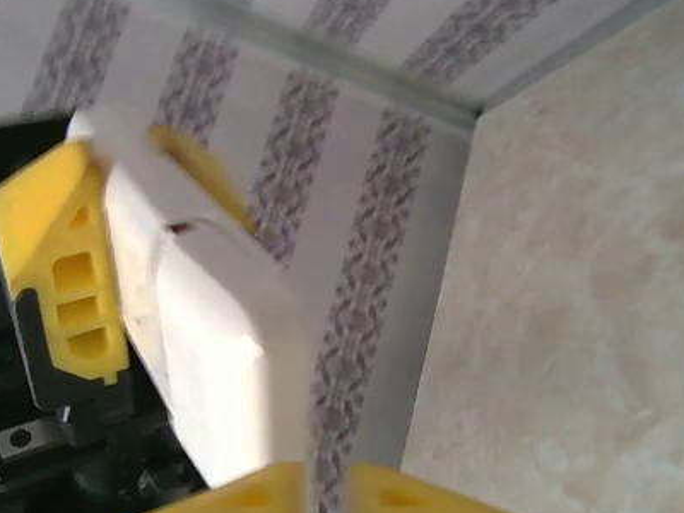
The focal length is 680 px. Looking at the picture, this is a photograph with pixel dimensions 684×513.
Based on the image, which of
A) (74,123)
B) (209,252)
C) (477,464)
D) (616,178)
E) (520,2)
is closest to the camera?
(209,252)

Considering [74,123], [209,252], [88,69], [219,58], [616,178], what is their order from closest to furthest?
[209,252] < [74,123] < [616,178] < [88,69] < [219,58]

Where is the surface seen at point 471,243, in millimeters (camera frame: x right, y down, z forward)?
(143, -15, 755)

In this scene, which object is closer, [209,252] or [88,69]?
[209,252]

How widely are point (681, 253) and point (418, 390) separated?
376 millimetres

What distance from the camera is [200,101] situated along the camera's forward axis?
79.6cm

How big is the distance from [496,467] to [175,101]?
531 millimetres

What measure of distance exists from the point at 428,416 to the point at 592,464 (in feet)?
0.856

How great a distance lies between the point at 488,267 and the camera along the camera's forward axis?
70.1 cm

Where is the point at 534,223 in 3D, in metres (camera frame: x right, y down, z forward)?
(0.183, -0.032, 0.646)

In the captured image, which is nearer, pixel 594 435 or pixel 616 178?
pixel 594 435

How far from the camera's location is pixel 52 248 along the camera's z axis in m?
0.161

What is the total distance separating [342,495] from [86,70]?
57.2 centimetres

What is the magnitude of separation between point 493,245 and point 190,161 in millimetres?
571

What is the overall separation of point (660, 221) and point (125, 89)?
582mm

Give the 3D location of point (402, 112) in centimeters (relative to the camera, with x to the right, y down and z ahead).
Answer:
(7.9, -19.0, 88.2)

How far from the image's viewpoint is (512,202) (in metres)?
0.696

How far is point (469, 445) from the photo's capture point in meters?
0.633

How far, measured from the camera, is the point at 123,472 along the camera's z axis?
0.244 metres

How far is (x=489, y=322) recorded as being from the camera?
26.18 inches

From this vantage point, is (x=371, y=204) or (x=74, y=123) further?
(x=371, y=204)

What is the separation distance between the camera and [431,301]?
0.858m

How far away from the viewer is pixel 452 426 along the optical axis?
67.1cm
